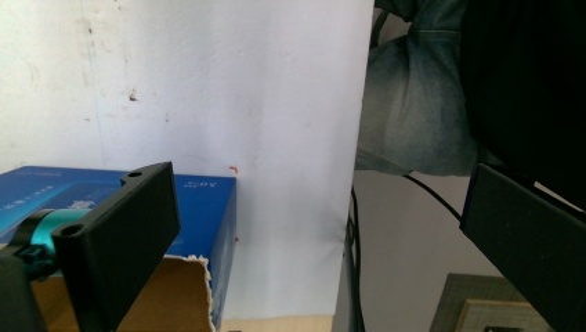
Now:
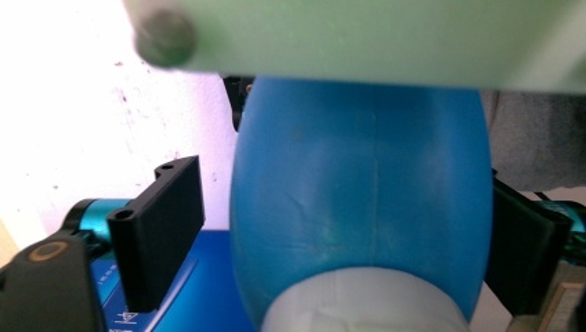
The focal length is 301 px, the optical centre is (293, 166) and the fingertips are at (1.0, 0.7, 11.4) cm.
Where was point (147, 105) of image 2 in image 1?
[112, 40]
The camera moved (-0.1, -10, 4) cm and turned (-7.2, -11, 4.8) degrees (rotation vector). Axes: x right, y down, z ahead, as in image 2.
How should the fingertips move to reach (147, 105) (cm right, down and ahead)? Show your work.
In image 1: (112, 40)
Lens distortion: small
With the camera's turn undone = (112, 40) rotated by (7.2, 11, -4.8) degrees = (165, 21)
Parallax in y = 21 - 105 = -84 px
Pixels from centre = 21 - 166 = -145 px
Depth = (focal length * move down - pixels from centre * move ahead) / parallax = (301 * (-10) - (-145) * 4) / (-84) = (-3010 - (-580)) / (-84) = -2430 / (-84) = 28.9 cm
Right of the camera = (x - centre x) * depth / focal length = (147 - 293) * 28.9 / 301 = -14.0 cm
Down from the camera = (y - centre y) * depth / focal length = (105 - 166) * 28.9 / 301 = -5.9 cm
From the fingertips = (right, down, depth) - fingertips = (-14.0, -5.9, 28.9) - (1.0, 0.7, 11.4) = (-15.0, -6.6, 17.5) cm
Is that point where the fingertips would close? no
